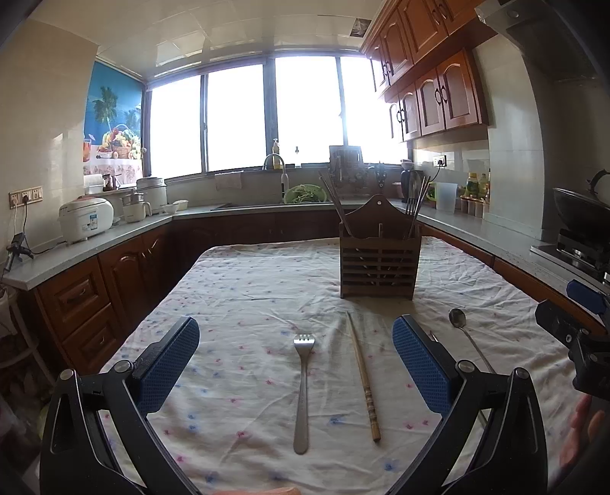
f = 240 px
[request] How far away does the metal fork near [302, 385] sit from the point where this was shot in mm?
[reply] 233
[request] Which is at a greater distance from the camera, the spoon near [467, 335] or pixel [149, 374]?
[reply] spoon near [467, 335]
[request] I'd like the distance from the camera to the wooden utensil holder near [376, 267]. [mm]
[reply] 401
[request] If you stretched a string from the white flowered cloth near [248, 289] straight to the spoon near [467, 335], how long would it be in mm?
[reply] 417
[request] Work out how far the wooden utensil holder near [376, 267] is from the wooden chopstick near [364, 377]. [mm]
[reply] 213
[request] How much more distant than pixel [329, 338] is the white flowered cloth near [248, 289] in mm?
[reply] 163
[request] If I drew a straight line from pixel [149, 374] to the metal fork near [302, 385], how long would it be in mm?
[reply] 211
